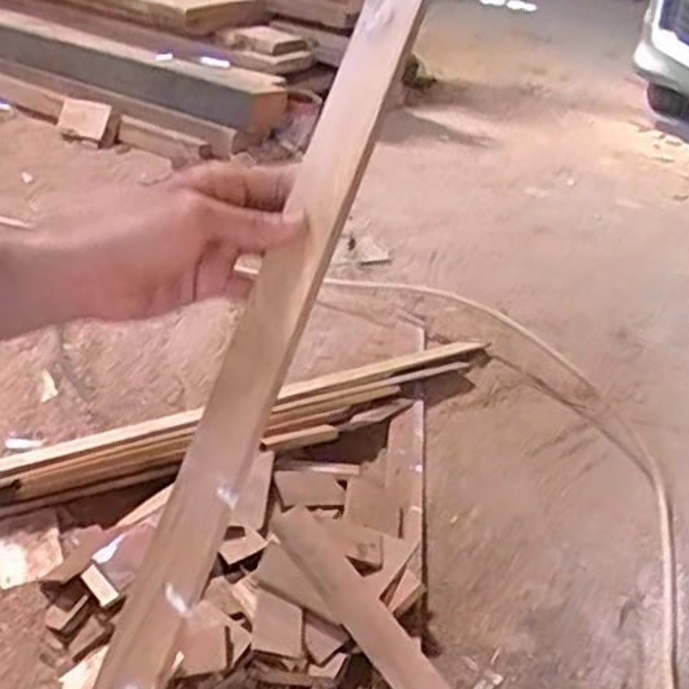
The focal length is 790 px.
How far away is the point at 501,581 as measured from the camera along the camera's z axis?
70.6 cm

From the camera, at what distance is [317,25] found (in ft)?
5.90

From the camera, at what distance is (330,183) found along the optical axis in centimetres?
44.5

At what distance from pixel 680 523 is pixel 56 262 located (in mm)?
599

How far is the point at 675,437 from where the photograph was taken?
0.83 metres

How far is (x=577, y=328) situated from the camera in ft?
3.57

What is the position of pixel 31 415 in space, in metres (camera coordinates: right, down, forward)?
(-0.331, 0.075, 0.847)

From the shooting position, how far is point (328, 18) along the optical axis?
5.877ft

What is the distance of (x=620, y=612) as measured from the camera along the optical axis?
662 mm

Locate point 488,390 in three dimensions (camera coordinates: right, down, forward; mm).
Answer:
(168, 54, 919)

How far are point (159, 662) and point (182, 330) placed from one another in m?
0.63

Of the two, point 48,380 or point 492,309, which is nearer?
point 48,380

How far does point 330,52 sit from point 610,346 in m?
1.03

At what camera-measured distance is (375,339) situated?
1.04 metres

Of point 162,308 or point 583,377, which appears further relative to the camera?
point 583,377

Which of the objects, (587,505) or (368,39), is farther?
(587,505)

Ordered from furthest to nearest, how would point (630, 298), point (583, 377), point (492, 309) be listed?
1. point (630, 298)
2. point (492, 309)
3. point (583, 377)

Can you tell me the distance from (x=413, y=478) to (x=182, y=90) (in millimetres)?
1262

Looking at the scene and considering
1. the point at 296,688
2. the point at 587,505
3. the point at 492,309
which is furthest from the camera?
the point at 492,309

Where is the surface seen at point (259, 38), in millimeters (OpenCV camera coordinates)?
(-199, -712, 1858)

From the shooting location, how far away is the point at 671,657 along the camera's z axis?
0.63m

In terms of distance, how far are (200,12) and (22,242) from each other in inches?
63.58

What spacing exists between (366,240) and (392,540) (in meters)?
0.68
